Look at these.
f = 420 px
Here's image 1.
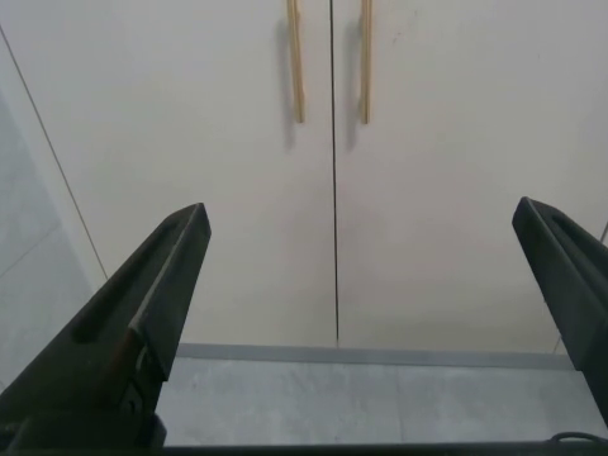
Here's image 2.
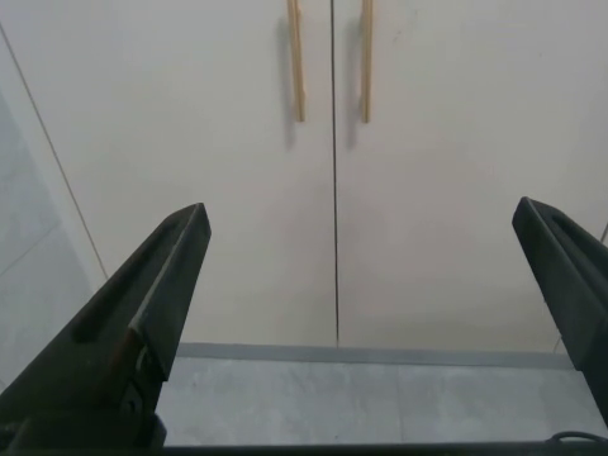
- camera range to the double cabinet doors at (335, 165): 58.7 centimetres.
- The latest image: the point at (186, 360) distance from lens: 92.4 centimetres.
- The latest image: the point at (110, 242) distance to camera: 71.0 centimetres.
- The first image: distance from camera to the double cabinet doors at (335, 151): 57.5 centimetres.
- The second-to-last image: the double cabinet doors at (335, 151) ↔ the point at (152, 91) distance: 25.1 centimetres.
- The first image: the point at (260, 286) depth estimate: 73.5 centimetres.
